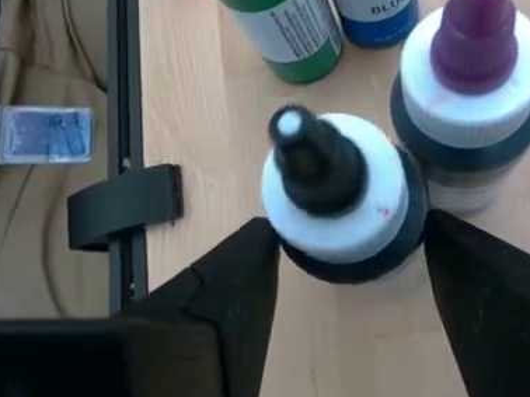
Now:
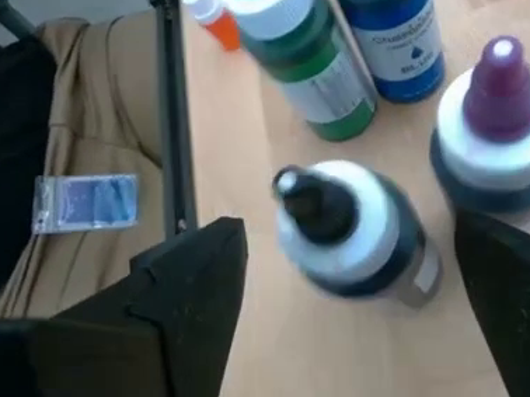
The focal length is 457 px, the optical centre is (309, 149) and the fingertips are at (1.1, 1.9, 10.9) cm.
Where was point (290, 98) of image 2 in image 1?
[247, 32]
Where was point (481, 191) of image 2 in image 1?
[442, 146]
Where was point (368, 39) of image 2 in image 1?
out of view
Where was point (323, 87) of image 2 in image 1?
[283, 21]
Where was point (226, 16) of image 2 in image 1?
out of view
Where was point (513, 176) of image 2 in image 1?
[479, 132]
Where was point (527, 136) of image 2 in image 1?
[499, 88]
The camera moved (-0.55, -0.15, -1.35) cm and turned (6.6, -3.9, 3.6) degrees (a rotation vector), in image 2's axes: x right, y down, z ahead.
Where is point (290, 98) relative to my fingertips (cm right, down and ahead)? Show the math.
Same point in image 1: (247, 32)
Lens distortion: small
Corrected for the turn = (247, 32) rotated by (-6.6, 3.9, -3.6) degrees = (274, 90)
Disparity in x = 274 - 290 = -16 px
Pixels from centre = 274 - 309 = -35 px
Depth = (focal length · move right - pixels from centre · move ahead) / disparity = (457 · (-0.55) - (-35) · (-1.35)) / (-16) = (-251.35 - 47.25) / (-16) = -298.6 / (-16) = 18.7 cm
Right of the camera = (x - centre x) · depth / focal length = (290 - 309) · 18.7 / 457 = -0.8 cm
Down from the camera = (y - centre y) · depth / focal length = (98 - 149) · 18.7 / 457 = -2.1 cm
Offset = (right, down, depth) - fingertips = (-0.8, -2.1, 18.7) - (1.1, 1.9, 10.9) = (-1.9, -4.0, 7.8) cm
Is that point where the fingertips would close? no
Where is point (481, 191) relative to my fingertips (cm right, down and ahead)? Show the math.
Same point in image 1: (442, 146)
Lens distortion: small
Corrected for the turn = (442, 146) rotated by (-6.6, 3.9, -3.6) degrees = (478, 190)
Disparity in x = 478 - 481 = -3 px, too small to triangulate
Estimated depth ≈ 10.9 cm
Right of the camera = (x - centre x) · depth / focal length = (481 - 309) · 10.9 / 457 = 4.1 cm
Down from the camera = (y - centre y) · depth / focal length = (191 - 149) · 10.9 / 457 = 1.0 cm
Offset = (right, down, depth) - fingertips = (4.1, 1.0, 10.9) - (1.1, 1.9, 10.9) = (3.0, -0.9, 0.0) cm
Is that point where the fingertips would close? maybe
